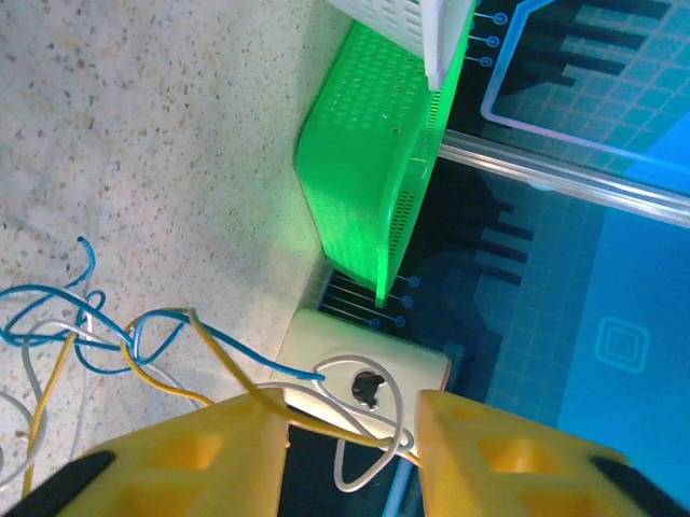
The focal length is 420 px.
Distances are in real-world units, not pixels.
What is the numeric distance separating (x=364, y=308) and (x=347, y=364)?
0.214 metres

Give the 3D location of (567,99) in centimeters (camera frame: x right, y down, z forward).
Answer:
(33.0, -23.4, 61.5)

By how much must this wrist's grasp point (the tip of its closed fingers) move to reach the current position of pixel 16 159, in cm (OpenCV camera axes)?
(-10.6, -6.5, 3.9)

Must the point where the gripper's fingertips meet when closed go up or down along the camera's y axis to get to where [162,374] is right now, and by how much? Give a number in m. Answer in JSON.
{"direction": "down", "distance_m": 0.039}

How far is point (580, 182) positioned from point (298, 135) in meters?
0.594

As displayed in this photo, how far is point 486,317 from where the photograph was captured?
0.697 metres

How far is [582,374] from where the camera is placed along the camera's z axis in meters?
0.656

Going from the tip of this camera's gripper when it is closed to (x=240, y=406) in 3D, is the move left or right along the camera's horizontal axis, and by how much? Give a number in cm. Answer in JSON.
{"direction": "left", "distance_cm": 2.1}

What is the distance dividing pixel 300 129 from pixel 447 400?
0.999ft

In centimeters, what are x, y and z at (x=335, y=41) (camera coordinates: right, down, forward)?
(-0.8, -18.6, 35.8)

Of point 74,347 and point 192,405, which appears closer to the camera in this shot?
point 74,347

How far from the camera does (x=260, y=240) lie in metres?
0.348

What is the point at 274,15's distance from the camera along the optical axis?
250 millimetres

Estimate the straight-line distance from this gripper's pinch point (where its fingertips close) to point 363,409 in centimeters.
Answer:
42.8

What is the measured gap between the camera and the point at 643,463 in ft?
2.000

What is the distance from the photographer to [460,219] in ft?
2.479

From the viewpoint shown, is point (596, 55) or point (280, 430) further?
point (596, 55)

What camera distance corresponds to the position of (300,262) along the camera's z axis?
482 mm

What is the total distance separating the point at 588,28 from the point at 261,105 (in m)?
0.463

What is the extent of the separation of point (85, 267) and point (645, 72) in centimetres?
65.9

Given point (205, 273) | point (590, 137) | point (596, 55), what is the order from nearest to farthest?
point (205, 273) → point (596, 55) → point (590, 137)

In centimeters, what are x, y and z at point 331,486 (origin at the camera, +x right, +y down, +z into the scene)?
(-2.0, 34.6, 63.1)

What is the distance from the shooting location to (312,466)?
2.105 ft

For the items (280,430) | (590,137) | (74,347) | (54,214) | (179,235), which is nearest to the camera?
(280,430)

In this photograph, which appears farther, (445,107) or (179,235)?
(445,107)

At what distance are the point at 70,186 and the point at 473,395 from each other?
2.096ft

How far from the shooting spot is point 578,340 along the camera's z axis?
673 mm
